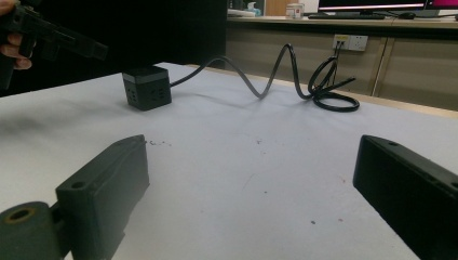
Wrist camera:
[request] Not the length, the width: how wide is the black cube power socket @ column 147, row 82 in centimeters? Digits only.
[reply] 7
